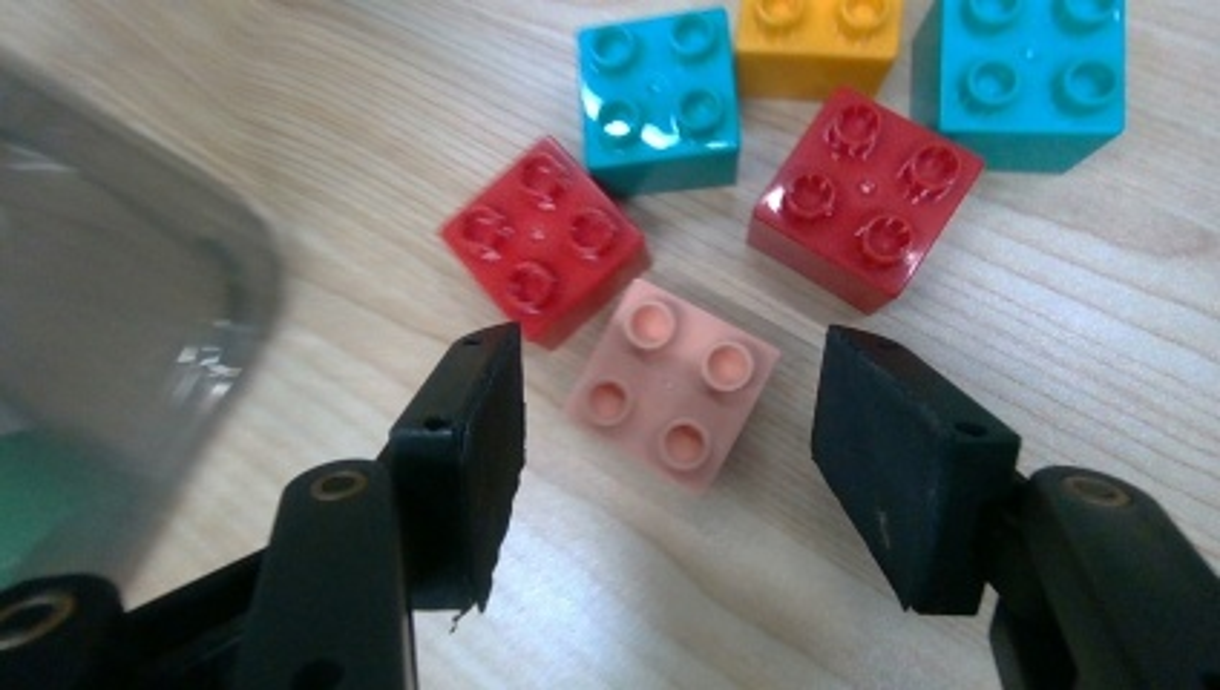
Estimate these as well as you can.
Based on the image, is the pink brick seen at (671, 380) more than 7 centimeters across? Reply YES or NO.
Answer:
NO
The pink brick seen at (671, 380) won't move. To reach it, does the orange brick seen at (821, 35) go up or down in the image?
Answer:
Down
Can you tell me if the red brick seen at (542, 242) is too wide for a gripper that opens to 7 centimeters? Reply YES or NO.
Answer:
NO
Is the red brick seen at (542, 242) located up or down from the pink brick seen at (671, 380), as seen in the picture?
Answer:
Up
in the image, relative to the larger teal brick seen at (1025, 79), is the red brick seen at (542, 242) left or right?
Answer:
Left
